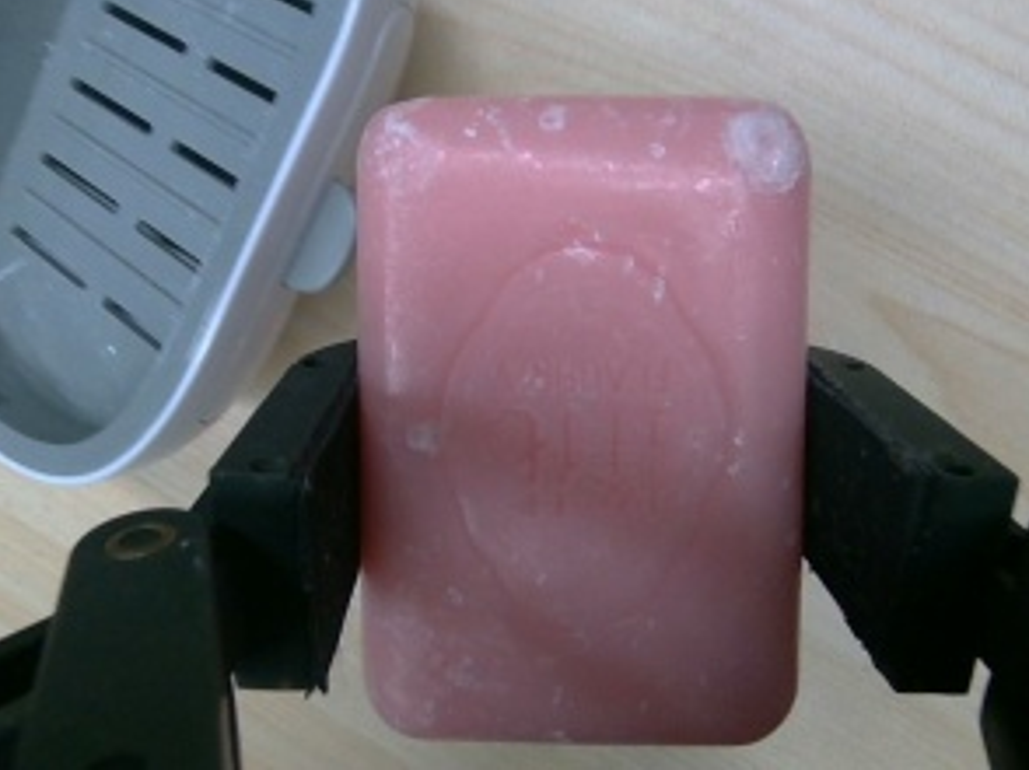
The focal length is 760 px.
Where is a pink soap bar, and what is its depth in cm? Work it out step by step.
Pixel: (586, 225)
Opposite edges: (365, 420), (803, 420)
Size in the image = 803 - 365 = 438 px
Real size: about 4.7 cm
Depth = focal length * real size / size in the image = 760 * 4.7 / 438 = 8.2 cm
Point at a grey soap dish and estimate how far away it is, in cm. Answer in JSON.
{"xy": [169, 75], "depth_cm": 14.3}
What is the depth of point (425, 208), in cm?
7.7
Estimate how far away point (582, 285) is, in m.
0.077
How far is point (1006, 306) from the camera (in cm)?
15.6
